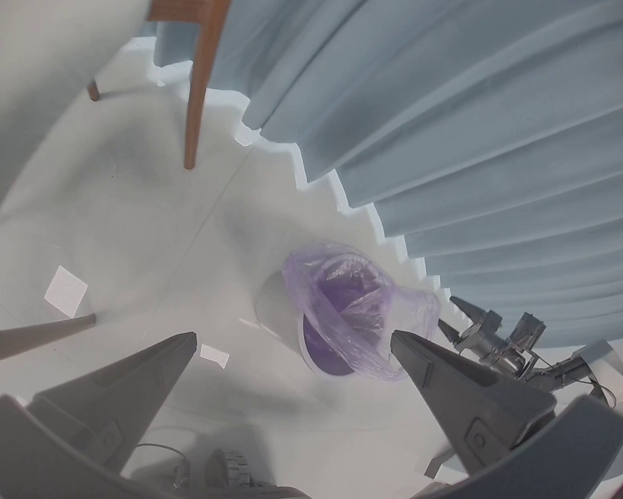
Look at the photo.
Is the spot at (174, 296) farther from the camera than the spot at (417, 167)?
Answer: nope
Order the spot at (456, 256) and the spot at (211, 203) by distance to the camera: which is closest?
Answer: the spot at (211, 203)
What's the distance to the spot at (123, 80) from the camera position? I need it in millimetres. Roughly is fine.
Answer: roughly 322 millimetres
Guess how far the spot at (274, 45) is from the lens. I need it in millimetres. Roughly is fine.
Answer: roughly 345 millimetres
Estimate how far from the lens the spot at (330, 273) is. I need it in millimetres. Roughly is fine.
Answer: roughly 368 millimetres
How far is the spot at (330, 273) located from the spot at (456, 256)? I need it in millimetres. Roughly is fine.
Answer: roughly 779 millimetres
what is distance between the spot at (417, 167) and the spot at (123, 80)
I need it in millimetres. Roughly is fine.
Answer: roughly 852 millimetres
